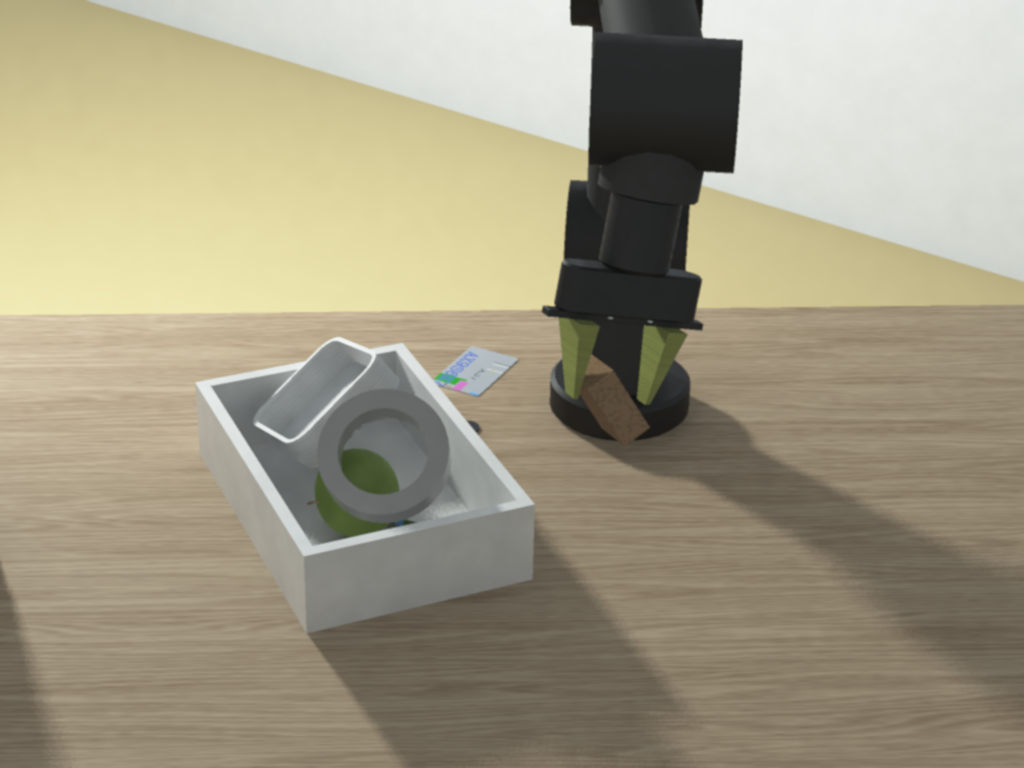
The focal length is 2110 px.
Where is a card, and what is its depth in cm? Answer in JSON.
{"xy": [474, 371], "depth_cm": 208.3}
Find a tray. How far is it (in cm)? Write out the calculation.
Location: (319, 395)
Edge pixels: (277, 448), (374, 352)
Size in pixels = sqrt((374 - 277)^2 + (448 - 352)^2) = 136 px
Real size ≈ 11.8 cm
Depth = focal length * real size / size in pixels = 2110 * 11.8 / 136 = 183.1 cm
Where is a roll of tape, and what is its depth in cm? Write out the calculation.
Location: (352, 421)
Edge pixels: (355, 396), (414, 515)
Size in pixels = sqrt((414 - 355)^2 + (515 - 396)^2) = 133 px
Real size ≈ 11.5 cm
Depth = focal length * real size / size in pixels = 2110 * 11.5 / 133 = 182.4 cm
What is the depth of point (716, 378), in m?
2.082
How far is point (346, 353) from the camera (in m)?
1.915
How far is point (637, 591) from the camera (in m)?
1.763
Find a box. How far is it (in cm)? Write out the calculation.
Location: (611, 403)
Edge pixels: (587, 367), (633, 439)
Size in pixels = sqrt((633 - 587)^2 + (439 - 367)^2) = 85 px
Real size ≈ 6.7 cm
Depth = focal length * real size / size in pixels = 2110 * 6.7 / 85 = 166.3 cm
